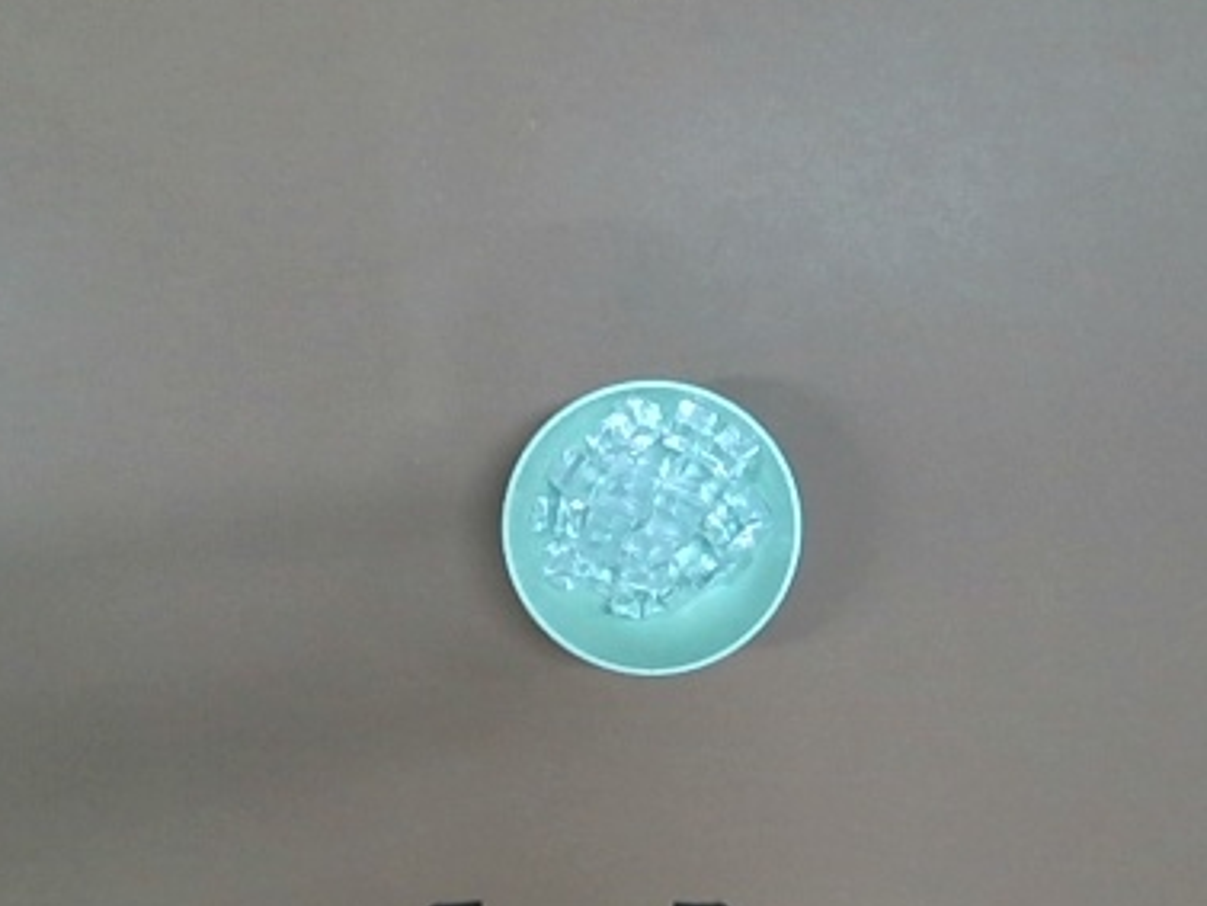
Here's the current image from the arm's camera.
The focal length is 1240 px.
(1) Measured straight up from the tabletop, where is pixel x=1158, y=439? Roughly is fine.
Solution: Its height is 0 mm.
